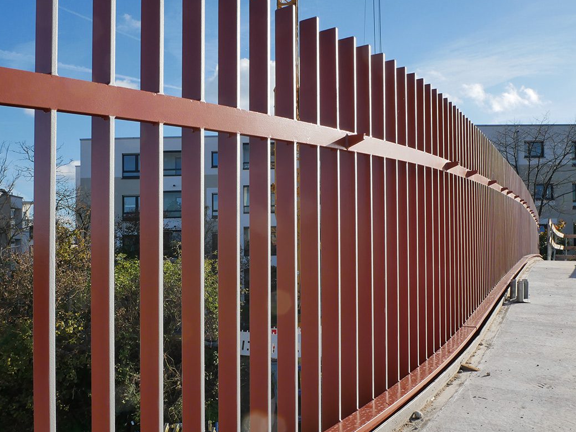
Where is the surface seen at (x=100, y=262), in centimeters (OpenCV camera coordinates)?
(-58, 14, 176)

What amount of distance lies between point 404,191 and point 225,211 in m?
2.03

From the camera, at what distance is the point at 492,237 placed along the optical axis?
27.9 ft

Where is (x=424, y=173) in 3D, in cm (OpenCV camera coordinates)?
(110, -34, 446)

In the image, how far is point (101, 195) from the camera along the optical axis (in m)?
1.76

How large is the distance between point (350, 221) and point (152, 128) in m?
1.51

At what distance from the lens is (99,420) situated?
178 cm

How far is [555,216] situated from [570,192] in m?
2.33

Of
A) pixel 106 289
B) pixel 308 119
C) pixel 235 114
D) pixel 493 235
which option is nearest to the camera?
pixel 106 289

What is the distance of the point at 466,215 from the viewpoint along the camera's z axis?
622 cm

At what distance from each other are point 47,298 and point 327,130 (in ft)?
5.44

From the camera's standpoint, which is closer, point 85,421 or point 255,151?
point 255,151

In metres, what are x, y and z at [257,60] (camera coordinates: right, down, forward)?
(-0.13, -0.68, 2.48)

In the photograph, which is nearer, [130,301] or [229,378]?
[229,378]

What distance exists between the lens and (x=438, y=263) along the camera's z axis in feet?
15.9

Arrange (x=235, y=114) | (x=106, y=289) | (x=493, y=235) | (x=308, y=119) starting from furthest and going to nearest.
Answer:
1. (x=493, y=235)
2. (x=308, y=119)
3. (x=235, y=114)
4. (x=106, y=289)

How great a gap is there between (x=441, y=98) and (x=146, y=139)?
3892mm

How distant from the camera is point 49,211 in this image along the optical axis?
1620 mm

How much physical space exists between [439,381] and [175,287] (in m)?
18.2

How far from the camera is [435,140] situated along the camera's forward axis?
4812 millimetres

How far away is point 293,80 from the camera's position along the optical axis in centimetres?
260

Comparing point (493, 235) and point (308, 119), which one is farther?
point (493, 235)

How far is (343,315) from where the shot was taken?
10.2 ft
